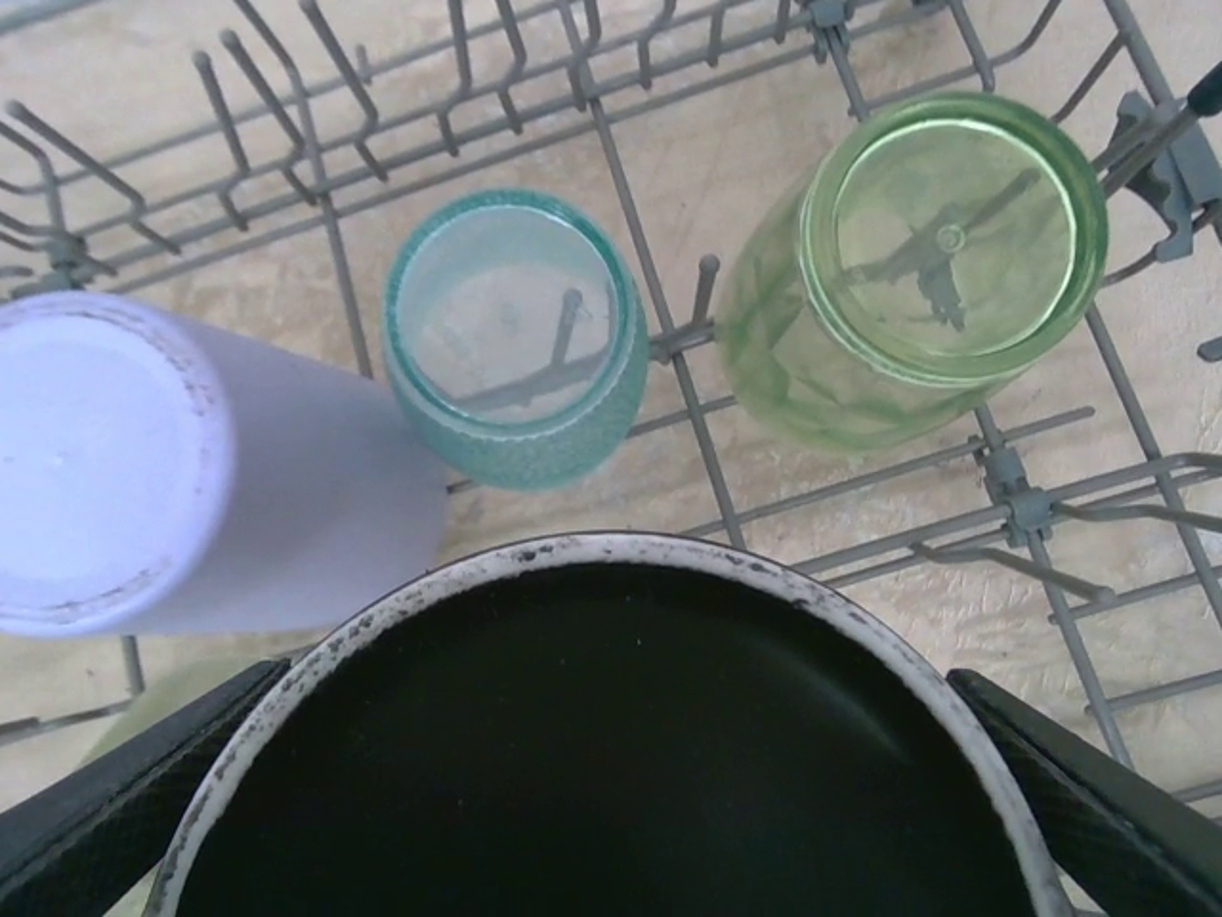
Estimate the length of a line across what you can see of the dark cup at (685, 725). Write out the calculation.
Actual span ≈ 7.8 cm
Edge pixels: (241, 725), (980, 725)
Span in the image = 980 − 241 = 739 px
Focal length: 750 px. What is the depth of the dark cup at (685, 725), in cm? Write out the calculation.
Distance = focal length × actual span ÷ span in the image = 750 × 7.8 ÷ 739 = 7.9 cm
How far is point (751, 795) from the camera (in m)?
0.084
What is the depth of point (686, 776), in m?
0.084
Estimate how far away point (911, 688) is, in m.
0.081
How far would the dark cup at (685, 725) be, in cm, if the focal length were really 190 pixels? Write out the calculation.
Distance = focal length × actual span ÷ span in the image = 190 × 7.8 ÷ 739 = 2.0 cm
